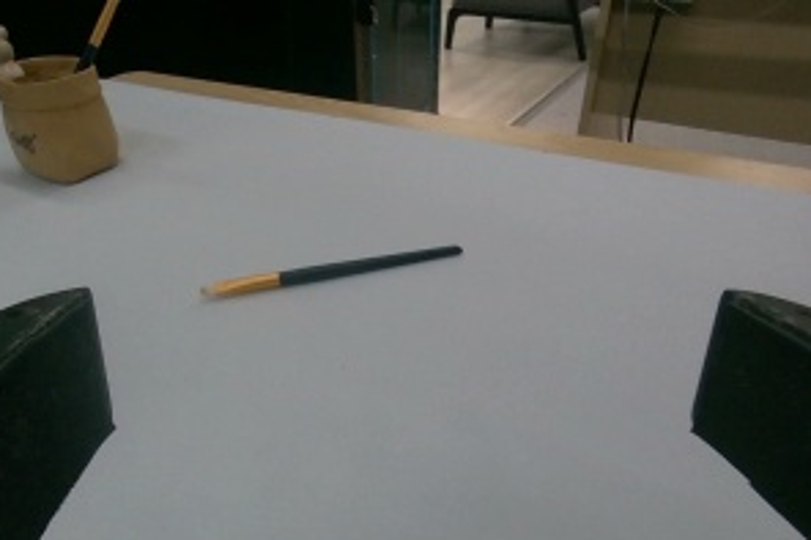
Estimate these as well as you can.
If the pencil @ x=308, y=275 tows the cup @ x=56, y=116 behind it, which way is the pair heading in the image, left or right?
Right.
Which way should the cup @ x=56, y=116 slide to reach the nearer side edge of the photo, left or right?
Left.
